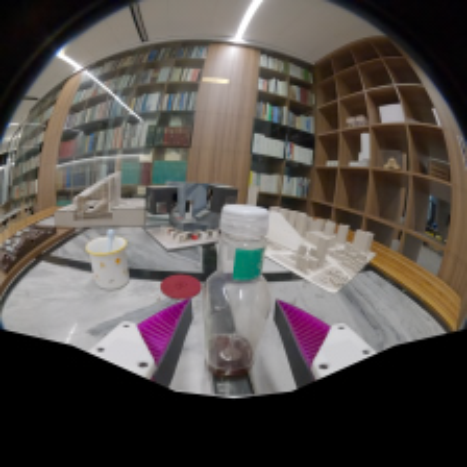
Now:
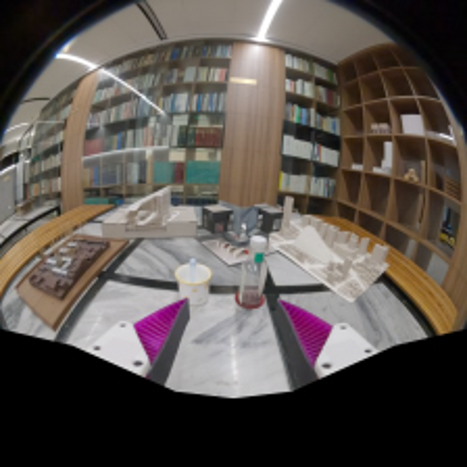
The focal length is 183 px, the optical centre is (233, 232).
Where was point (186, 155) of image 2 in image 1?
[154, 155]
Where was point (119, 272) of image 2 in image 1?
[54, 254]
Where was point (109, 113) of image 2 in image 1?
[85, 114]
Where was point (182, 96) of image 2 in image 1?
[153, 96]
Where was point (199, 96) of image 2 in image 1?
[170, 96]
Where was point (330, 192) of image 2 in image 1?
[304, 192]
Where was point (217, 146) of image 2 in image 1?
[186, 146]
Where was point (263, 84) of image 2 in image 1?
[235, 83]
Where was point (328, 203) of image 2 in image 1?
[302, 203]
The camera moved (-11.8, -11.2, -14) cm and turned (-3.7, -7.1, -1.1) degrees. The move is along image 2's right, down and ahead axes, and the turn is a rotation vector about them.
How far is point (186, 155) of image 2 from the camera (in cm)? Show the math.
In image 1: (154, 155)
Lens distortion: too large to triangulate
Depth by eye ≈ 213.1 cm
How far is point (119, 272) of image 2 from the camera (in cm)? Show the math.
In image 1: (54, 254)
Lens distortion: too large to triangulate
Depth by eye ≈ 57.5 cm
